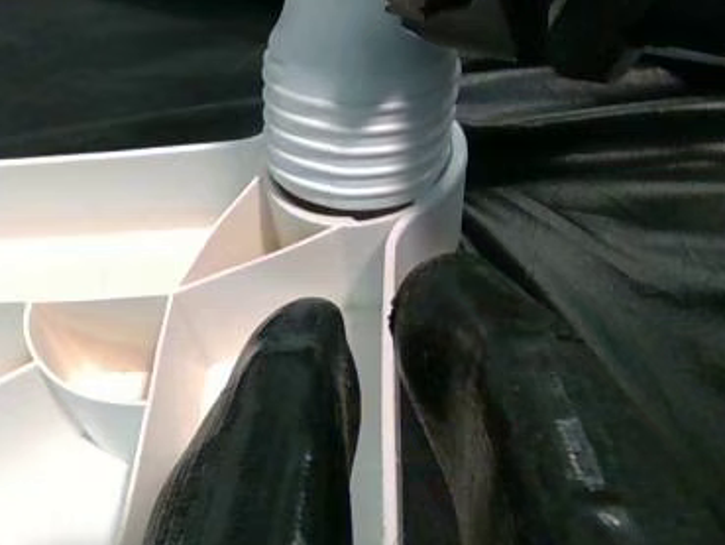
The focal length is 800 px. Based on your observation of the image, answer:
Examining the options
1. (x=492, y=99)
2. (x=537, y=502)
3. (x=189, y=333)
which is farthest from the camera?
(x=492, y=99)

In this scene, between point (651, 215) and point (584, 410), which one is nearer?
point (584, 410)

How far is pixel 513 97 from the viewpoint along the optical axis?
25.6 cm

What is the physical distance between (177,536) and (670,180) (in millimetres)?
199

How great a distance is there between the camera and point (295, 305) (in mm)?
92

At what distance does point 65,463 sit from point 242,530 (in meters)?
0.140

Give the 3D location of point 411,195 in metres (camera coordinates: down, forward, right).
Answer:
(-0.019, 0.196, 0.012)

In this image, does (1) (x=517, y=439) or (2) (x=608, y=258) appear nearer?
(1) (x=517, y=439)

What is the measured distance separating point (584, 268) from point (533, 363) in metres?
0.147

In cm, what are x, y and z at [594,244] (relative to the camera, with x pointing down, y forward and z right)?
(-0.7, 21.6, 6.1)

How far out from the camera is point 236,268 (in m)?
0.181

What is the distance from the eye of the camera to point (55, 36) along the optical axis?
299 mm

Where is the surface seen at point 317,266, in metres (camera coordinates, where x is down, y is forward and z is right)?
(-0.001, 0.190, -0.011)

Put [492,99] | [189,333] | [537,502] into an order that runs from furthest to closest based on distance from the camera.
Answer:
[492,99], [189,333], [537,502]

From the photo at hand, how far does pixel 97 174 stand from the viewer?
0.225m

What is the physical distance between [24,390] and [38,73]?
0.153 meters

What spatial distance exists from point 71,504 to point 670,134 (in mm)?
191

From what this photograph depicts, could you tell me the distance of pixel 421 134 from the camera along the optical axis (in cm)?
18.7

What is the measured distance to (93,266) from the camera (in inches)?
9.13

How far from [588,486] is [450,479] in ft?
0.074

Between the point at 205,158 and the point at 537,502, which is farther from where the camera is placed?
the point at 205,158

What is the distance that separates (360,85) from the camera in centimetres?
17.5

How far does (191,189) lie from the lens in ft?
0.752
